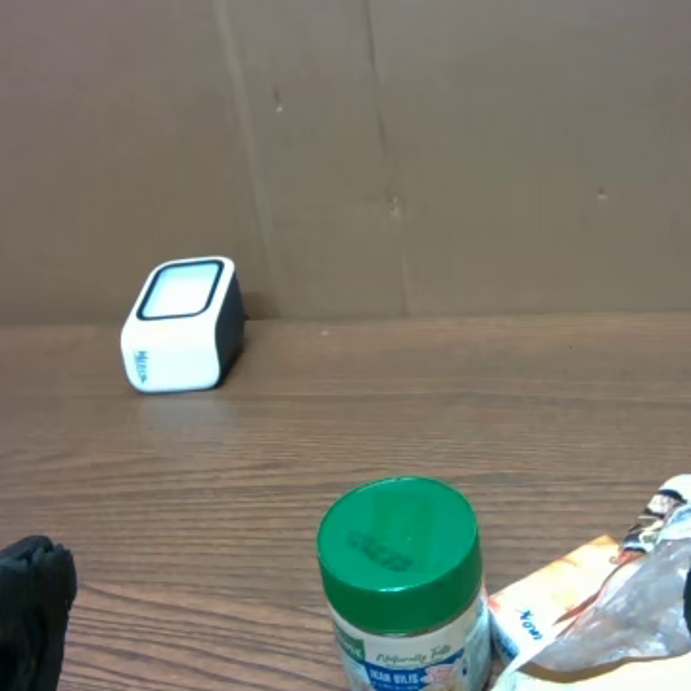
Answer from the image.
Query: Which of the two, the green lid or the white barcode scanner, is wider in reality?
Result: white barcode scanner
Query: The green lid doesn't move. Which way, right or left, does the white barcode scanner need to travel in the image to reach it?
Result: right
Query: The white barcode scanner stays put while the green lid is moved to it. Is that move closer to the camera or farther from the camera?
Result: farther
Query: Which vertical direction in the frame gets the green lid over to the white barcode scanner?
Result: up
